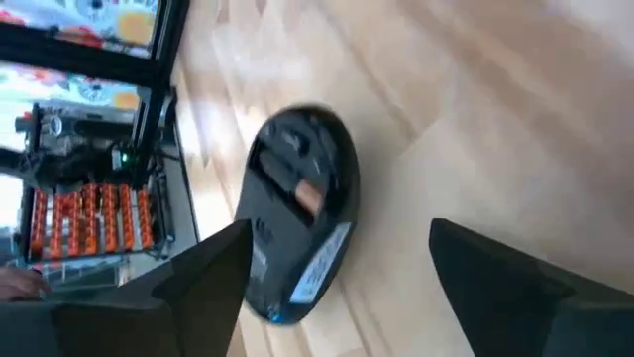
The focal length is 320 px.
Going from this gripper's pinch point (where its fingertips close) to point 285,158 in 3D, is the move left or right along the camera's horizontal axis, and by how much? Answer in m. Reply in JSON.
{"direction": "left", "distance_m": 0.022}

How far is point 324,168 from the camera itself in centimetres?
12.5

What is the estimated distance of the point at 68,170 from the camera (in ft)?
1.811

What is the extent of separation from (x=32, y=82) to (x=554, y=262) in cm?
282.0

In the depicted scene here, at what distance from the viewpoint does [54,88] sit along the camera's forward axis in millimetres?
2157

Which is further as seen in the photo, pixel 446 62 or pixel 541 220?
pixel 446 62

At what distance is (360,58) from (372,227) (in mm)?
79

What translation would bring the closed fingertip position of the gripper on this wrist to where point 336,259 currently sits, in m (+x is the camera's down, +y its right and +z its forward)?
(0.016, -0.001, 0.027)

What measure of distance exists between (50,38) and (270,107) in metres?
0.345

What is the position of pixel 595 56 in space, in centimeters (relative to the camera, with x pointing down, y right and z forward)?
(-3.1, 7.2, 8.1)

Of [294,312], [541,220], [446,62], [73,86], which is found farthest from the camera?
[73,86]

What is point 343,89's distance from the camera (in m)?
0.160

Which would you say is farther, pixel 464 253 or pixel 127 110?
pixel 127 110

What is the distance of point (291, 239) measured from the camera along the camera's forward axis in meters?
0.136

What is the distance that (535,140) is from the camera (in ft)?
0.300

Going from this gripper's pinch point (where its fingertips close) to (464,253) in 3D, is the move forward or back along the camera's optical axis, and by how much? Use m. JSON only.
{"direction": "back", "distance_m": 0.023}

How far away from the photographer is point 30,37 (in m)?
0.366

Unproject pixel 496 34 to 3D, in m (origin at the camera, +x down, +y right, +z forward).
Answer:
(-0.046, 0.058, 0.100)

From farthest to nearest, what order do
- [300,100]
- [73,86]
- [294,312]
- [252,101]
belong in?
1. [73,86]
2. [252,101]
3. [300,100]
4. [294,312]

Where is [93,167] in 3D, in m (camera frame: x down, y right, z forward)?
(-0.021, -0.394, 0.573)

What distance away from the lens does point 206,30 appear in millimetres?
333

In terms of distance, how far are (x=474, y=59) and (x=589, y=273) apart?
0.071m

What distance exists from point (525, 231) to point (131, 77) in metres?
0.494

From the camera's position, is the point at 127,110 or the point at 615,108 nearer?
the point at 615,108

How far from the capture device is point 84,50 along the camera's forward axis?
15.75 inches

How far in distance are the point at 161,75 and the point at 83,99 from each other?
2.362 metres

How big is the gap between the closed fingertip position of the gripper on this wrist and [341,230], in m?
0.018
